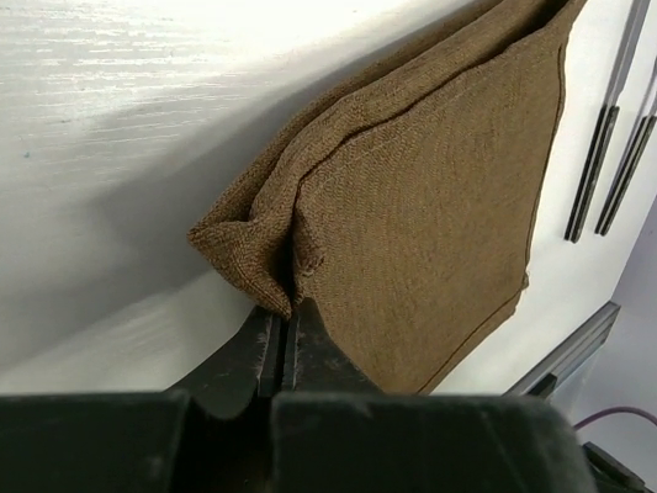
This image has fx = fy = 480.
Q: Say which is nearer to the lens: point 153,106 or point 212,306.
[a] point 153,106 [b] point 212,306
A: a
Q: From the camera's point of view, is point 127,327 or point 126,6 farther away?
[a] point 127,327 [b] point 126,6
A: a
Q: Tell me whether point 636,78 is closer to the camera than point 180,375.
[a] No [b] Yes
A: a
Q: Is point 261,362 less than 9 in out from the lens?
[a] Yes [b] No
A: a
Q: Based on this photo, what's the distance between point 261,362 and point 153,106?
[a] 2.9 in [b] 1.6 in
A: a
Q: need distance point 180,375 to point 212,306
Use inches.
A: 1.1 in
